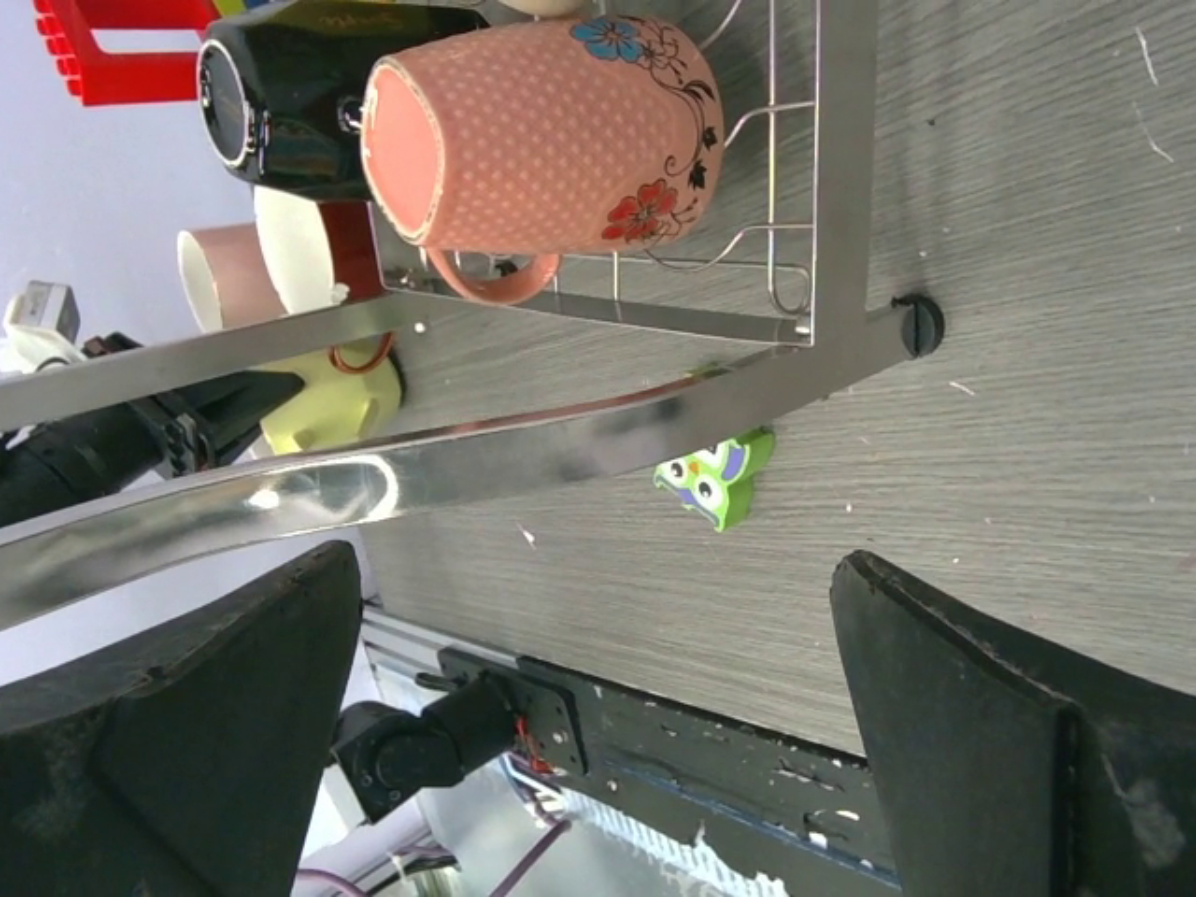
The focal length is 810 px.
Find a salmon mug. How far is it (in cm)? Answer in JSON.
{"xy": [541, 122], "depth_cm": 24.1}
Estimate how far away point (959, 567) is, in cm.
31.9
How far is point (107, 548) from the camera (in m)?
0.180
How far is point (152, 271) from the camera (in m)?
0.783
